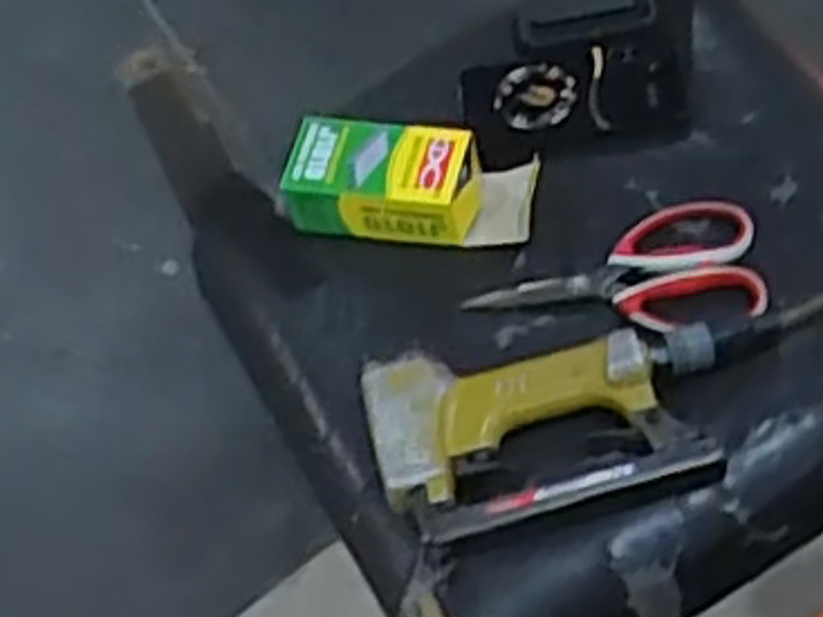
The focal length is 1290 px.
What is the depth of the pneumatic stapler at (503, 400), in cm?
76.1
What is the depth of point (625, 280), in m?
0.825
